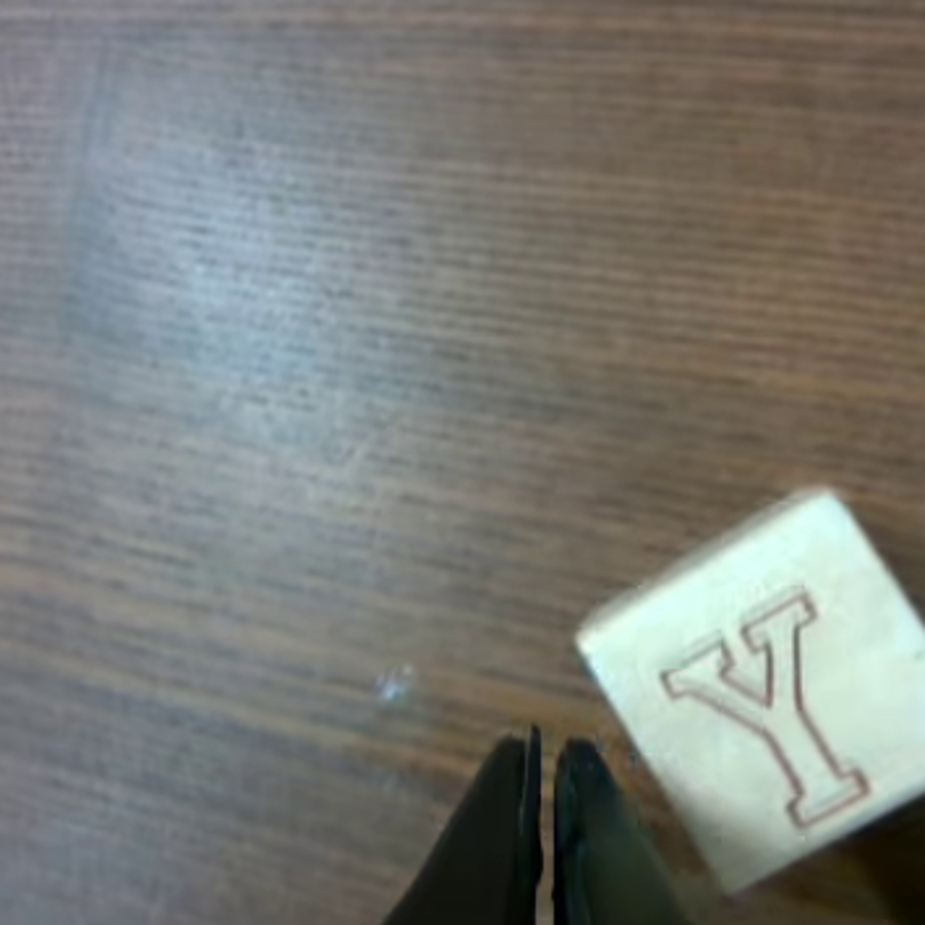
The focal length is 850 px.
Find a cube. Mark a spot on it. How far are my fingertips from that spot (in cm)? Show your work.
Where the fingertips would meet: at (544, 779), depth: about 9.5 cm
Cube: at (777, 680), depth: about 8.3 cm
Ahead = object depth - fingertip depth = 8.3 - 9.5 = -1.2 cm
Right of the fingertips: about 2.3 cm
Down from the fingertips: about -1.4 cm
Total distance = sqrt(ahead^2 + right^2 + down^2) = sqrt((-1.2)^2 + 2.3^2 + (-1.4)^2) = 2.9 cm
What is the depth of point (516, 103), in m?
0.123
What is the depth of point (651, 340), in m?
0.117
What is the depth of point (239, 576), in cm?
12.7
